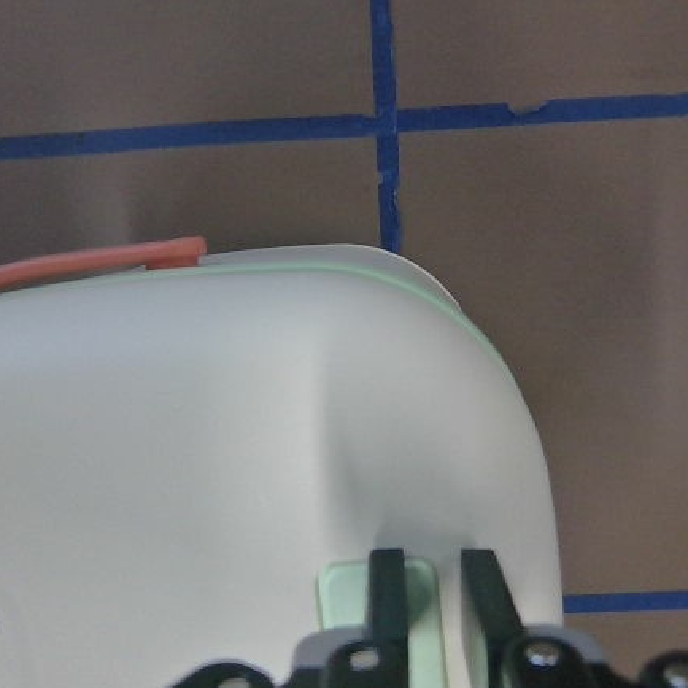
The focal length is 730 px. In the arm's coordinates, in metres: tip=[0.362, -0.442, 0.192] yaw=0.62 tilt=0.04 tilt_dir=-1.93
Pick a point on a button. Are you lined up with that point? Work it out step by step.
Button: at (339, 598)
Going straight down, the gripper lands at: (431, 588)
Offset right in the picture ≈ -0.021 m
Offset up in the picture ≈ -0.003 m
Picture right, in the arm's axes = (cos(yaw), sin(yaw)) = (cos(0.62), sin(0.62)) = (0.814, 0.581)
Picture up, in the arm's axes = (-sin(yaw), cos(yaw)) = (-0.581, 0.814)
Move = offset right × picture right + offset up × picture up = -0.021 × (0.814, 0.581) + (-0.003) × (-0.581, 0.814) = (-0.015, -0.015) m
Goal = tip + move = (0.362, -0.442) + (-0.015, -0.015) = (0.347, -0.457) m
Length of the move = √((-0.015)² + (-0.015)²) = 0.021 m
Lined up (within 0.02 m)? 0.021 ≥ 0.02, so no
